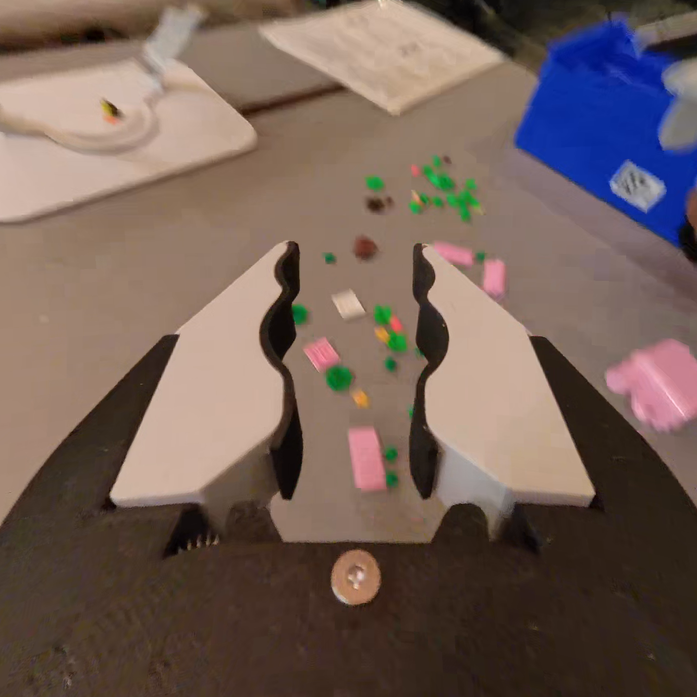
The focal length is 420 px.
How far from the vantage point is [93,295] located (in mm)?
272

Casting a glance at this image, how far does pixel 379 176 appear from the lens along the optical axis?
37.7cm

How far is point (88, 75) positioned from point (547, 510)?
0.50 m

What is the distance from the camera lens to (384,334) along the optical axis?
287 mm

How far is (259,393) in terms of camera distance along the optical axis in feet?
0.27

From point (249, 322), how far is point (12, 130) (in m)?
0.37

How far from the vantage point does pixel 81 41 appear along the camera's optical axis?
0.55 metres

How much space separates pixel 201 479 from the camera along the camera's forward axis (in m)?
0.07

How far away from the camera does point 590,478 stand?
0.221 feet

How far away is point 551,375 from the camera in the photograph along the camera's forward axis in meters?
0.08

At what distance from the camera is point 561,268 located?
35.5cm

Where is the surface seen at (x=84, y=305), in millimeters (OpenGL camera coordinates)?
(-164, 29, -267)

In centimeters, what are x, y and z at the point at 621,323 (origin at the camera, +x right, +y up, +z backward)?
(22.2, 2.2, -33.3)

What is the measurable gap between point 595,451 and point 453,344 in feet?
0.11

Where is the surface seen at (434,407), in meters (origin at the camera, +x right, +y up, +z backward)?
(0.016, -0.010, -0.078)

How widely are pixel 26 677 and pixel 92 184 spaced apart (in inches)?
13.62
